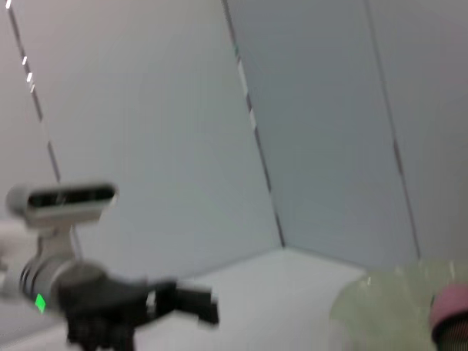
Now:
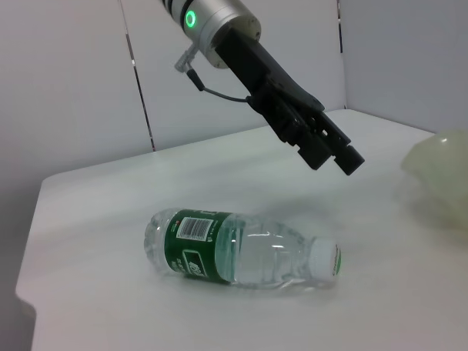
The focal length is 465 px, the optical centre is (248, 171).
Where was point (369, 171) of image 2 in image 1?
[306, 317]
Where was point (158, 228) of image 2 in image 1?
out of view
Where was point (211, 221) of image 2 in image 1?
out of view
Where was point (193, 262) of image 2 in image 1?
out of view
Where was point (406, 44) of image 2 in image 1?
[324, 191]
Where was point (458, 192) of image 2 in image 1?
[385, 334]
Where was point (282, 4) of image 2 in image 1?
[212, 162]
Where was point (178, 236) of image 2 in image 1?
out of view
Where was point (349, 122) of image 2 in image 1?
[286, 264]
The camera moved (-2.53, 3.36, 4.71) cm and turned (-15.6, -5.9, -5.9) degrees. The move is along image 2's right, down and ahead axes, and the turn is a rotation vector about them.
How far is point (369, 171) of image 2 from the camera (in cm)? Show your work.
Match in image 1: (306, 317)
Lens distortion: small
Without the rotation = (306, 317) rotated by (15.6, 5.9, 5.9) degrees = (343, 195)
Shift in x = 343 - 369 = -26 px
Pixels from centre = 343 - 248 = 95 px
Depth = (focal length * move right - pixels from centre * move ahead) / shift = (465 * (-2.53) - 95 * 4.71) / (-26) = (-1176.45 - 447.45) / (-26) = -1623.9 / (-26) = 62.5 cm
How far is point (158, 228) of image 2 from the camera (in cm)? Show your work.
Match in image 1: out of view, so can't triangulate
Depth ≈ 43.5 cm
